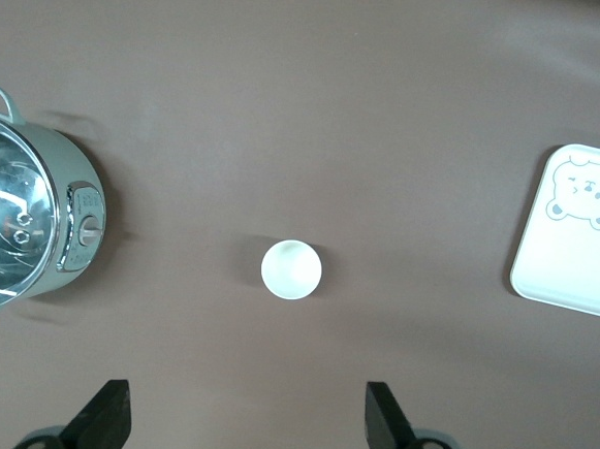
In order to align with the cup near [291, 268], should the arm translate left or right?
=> right
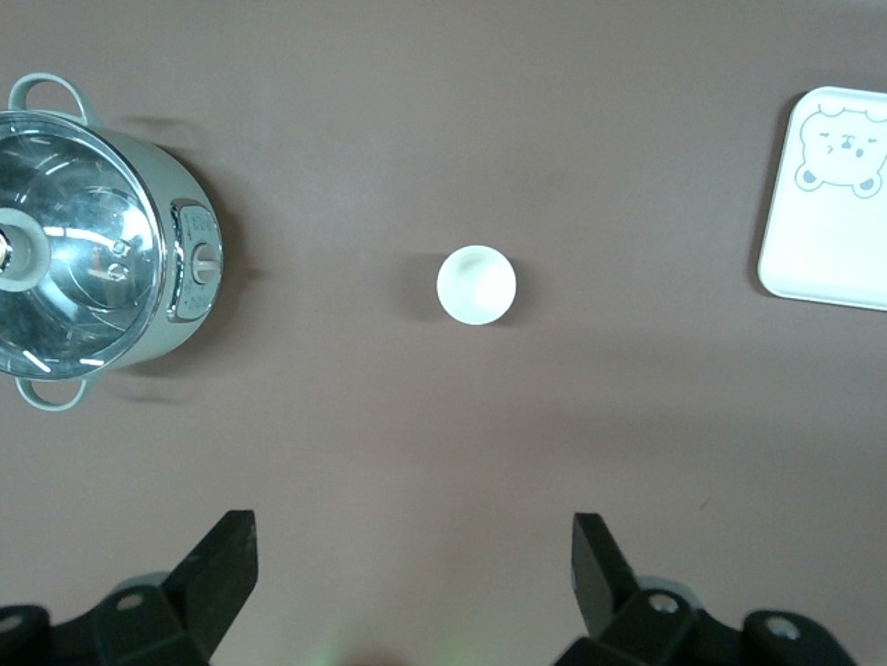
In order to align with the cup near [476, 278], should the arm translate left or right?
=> right
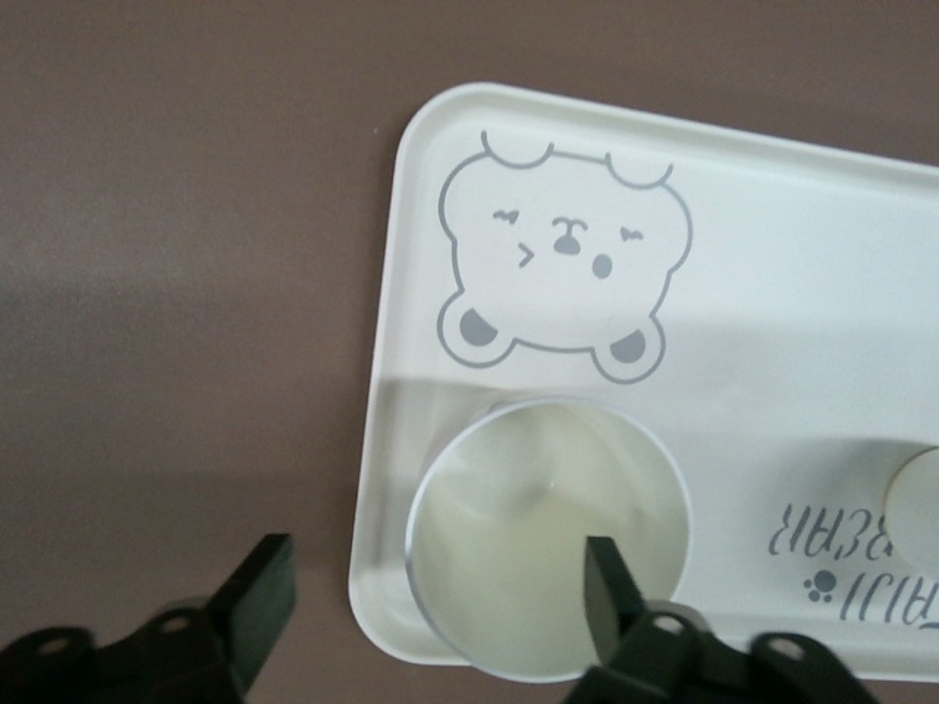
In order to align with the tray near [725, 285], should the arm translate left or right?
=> right
